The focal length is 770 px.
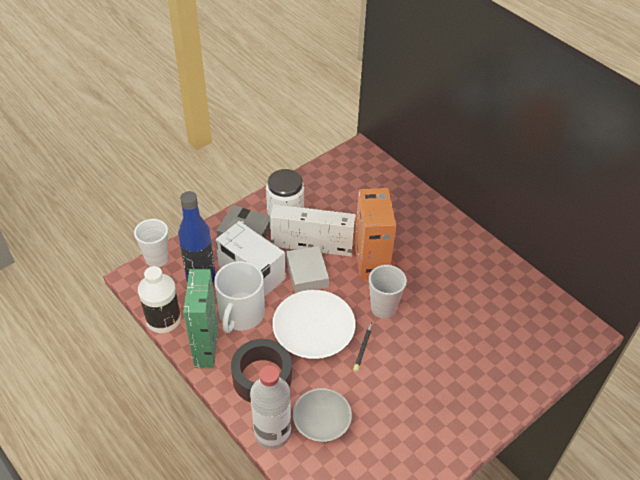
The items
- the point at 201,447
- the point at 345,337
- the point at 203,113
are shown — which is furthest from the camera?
the point at 203,113

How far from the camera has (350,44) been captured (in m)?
3.356

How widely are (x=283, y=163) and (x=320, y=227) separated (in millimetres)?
1346

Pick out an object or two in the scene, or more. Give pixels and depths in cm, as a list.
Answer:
- bottle [195,237]: 141.7 cm
- jar [285,189]: 157.8 cm

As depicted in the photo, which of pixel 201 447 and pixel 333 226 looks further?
pixel 201 447

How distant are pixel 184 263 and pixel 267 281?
165 mm

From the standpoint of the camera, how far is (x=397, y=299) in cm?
144.1

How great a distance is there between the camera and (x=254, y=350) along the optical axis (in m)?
1.390

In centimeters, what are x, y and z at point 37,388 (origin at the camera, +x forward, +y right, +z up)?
(220.9, -81.5, -42.8)

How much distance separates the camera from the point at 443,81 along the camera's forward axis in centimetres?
152.2

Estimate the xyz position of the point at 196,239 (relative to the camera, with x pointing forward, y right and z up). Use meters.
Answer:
(1.420, -0.229, 0.001)

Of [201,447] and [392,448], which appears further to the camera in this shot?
[201,447]

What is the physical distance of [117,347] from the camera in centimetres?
230.5

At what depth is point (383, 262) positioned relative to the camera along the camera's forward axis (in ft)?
4.965

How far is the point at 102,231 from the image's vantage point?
2.610 metres

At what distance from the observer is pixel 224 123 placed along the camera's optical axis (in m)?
2.992

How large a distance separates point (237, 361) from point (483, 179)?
24.66 inches

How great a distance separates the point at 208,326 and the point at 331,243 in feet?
1.178
